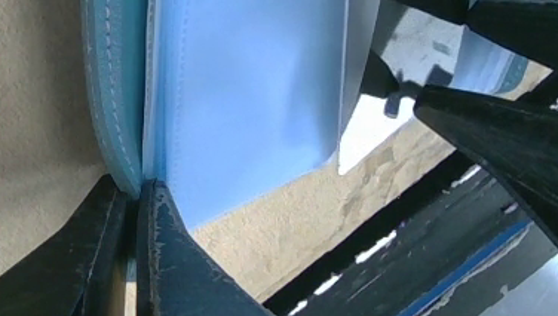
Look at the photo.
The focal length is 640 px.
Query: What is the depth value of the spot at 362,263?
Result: 9.9 inches
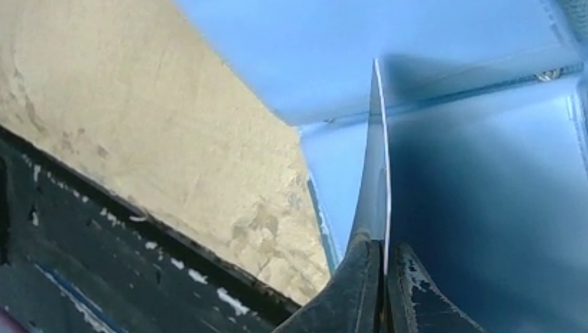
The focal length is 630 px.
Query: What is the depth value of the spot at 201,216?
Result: 10.3 inches
